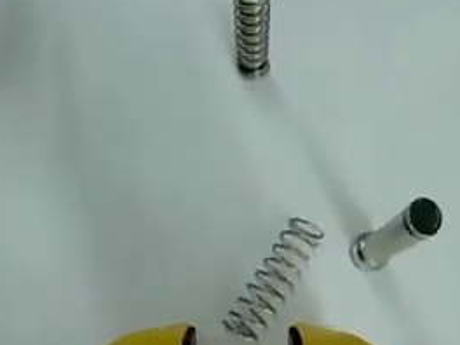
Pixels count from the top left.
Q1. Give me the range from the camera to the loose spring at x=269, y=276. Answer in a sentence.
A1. From where the picture was taken, the loose spring at x=269, y=276 is about 5.6 in away.

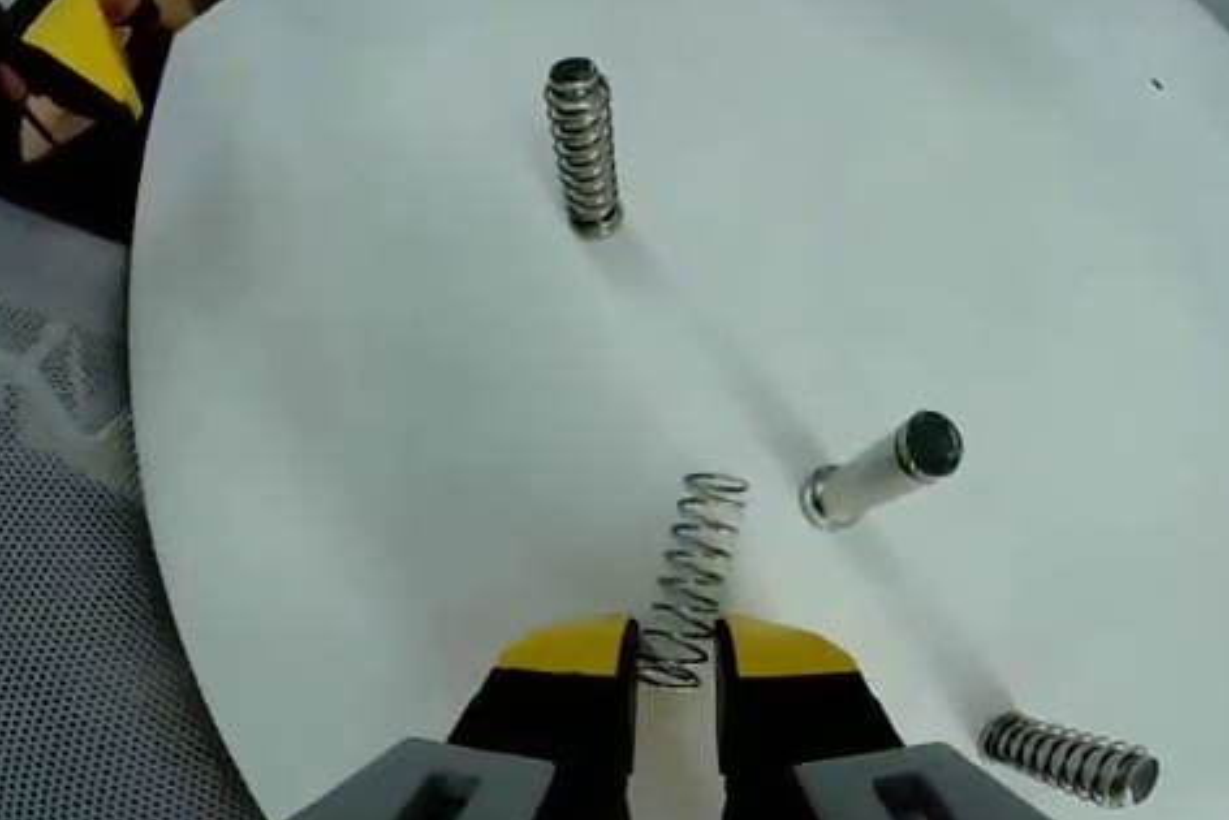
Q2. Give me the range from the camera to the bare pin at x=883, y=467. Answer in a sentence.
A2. From where the picture was taken, the bare pin at x=883, y=467 is about 3.5 in away.

